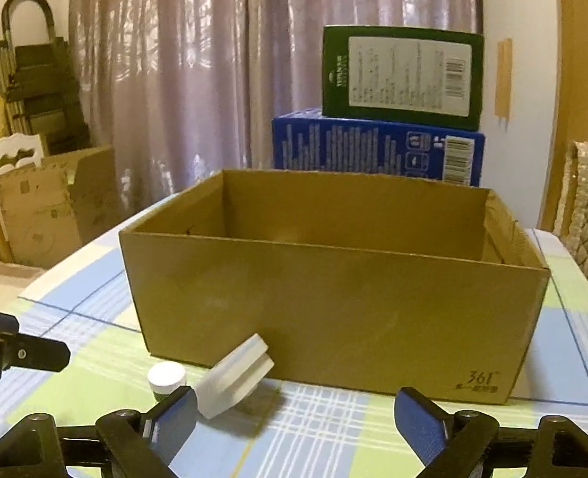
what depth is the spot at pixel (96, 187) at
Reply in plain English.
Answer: 119.9 cm.
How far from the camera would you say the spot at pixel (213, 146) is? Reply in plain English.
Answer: Close to 167.3 cm.
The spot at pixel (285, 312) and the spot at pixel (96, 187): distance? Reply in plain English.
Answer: Estimated: 113.8 cm.
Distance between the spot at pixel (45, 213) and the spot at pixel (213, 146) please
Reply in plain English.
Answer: 77.9 cm
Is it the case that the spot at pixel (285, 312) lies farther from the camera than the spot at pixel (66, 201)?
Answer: Nope
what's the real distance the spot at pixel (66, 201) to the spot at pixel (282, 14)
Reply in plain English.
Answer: Estimated: 102.5 cm.
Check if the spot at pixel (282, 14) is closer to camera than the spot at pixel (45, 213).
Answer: Nope
